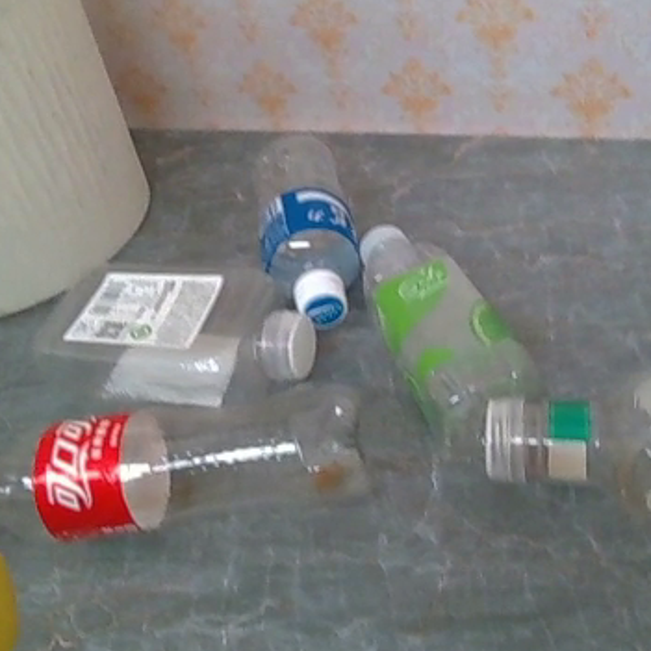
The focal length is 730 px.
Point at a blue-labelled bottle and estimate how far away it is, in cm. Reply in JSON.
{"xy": [305, 217], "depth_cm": 45.7}
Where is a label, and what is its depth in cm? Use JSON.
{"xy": [136, 308], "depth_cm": 44.2}
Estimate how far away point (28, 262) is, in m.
0.522
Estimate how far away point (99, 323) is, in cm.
43.7
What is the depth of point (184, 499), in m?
0.362
